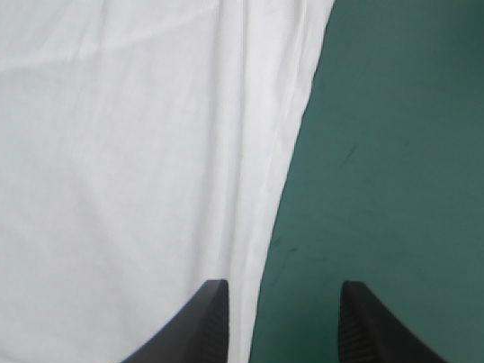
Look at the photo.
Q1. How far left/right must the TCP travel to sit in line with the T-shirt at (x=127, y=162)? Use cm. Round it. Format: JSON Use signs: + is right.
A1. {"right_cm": -11}

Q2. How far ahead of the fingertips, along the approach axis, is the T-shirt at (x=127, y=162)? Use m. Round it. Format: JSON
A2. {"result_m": 0.20}

